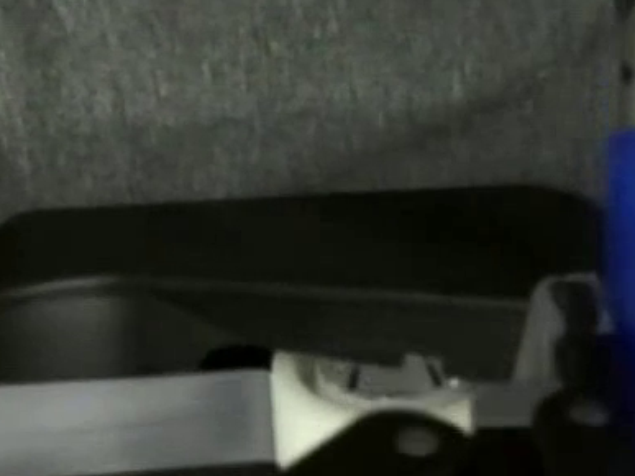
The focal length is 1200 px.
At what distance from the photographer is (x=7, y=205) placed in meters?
0.263

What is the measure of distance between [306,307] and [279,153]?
50mm

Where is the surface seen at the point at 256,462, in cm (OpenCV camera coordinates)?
(-1.1, 4.2, 22.7)

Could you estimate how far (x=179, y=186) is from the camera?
0.256 meters

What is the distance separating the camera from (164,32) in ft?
0.787

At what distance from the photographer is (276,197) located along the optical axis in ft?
0.824

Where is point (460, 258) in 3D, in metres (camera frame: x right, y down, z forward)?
(0.026, 0.004, 0.215)

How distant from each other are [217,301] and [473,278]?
0.147 ft

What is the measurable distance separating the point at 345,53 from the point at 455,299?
2.43 inches

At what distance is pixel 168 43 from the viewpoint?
241mm

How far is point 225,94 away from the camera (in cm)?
24.4

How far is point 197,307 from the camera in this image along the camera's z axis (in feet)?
0.708

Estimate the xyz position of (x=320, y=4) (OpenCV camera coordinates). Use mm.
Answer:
(1, -45, 232)

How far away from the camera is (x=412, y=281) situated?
8.14 inches

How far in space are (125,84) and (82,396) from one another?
0.065 meters

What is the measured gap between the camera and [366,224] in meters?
0.233
